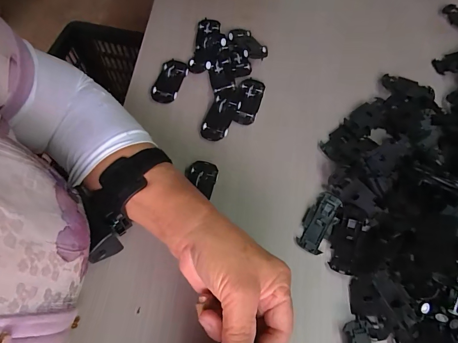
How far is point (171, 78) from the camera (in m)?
0.379
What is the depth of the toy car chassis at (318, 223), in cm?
31.8
